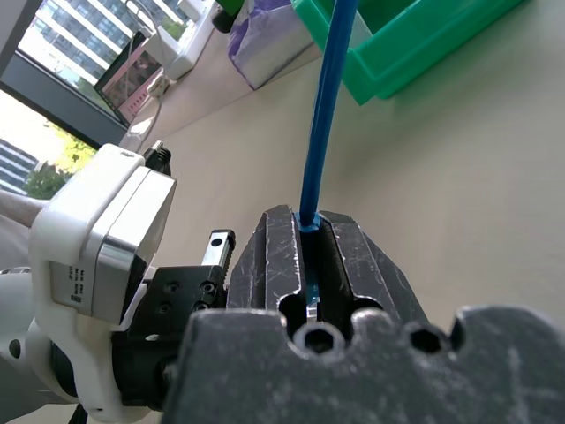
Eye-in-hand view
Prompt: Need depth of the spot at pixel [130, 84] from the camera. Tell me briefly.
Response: 0.748 m, roughly.

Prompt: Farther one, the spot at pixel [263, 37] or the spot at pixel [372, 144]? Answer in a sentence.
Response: The more distant is the spot at pixel [263, 37].

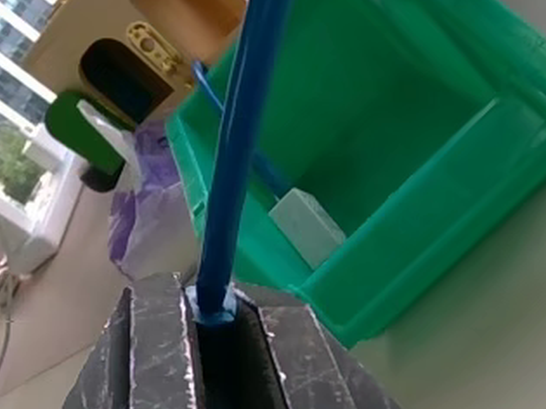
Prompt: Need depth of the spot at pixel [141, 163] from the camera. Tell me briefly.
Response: 0.403 m, roughly.

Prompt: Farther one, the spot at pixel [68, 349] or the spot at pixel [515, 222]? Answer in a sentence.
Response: The more distant is the spot at pixel [68, 349].

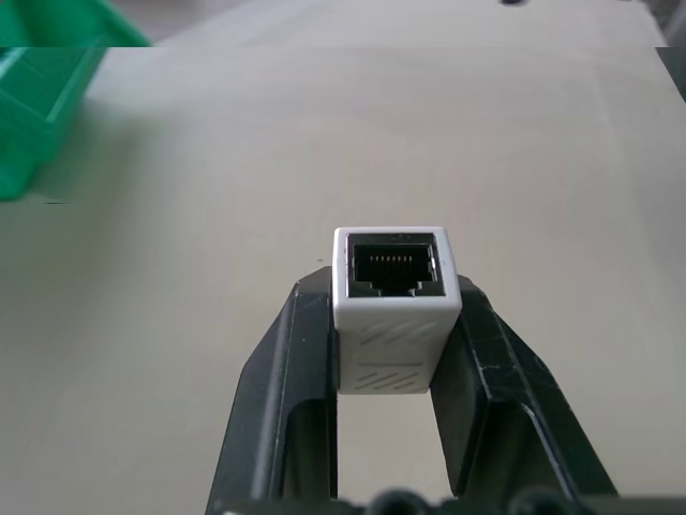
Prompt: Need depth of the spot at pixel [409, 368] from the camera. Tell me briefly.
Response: 0.078 m, roughly.

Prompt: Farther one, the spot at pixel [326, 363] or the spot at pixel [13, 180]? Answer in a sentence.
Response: The more distant is the spot at pixel [13, 180].

